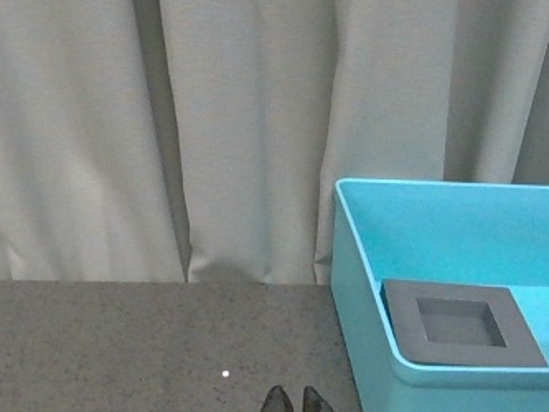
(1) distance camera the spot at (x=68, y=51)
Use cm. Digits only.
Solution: 49
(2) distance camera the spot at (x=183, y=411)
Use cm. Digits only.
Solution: 45
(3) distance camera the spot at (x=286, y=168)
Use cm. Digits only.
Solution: 57
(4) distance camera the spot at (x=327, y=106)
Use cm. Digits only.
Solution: 55
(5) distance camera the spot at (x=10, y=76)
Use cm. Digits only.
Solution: 50
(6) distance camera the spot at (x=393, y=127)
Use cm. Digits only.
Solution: 55
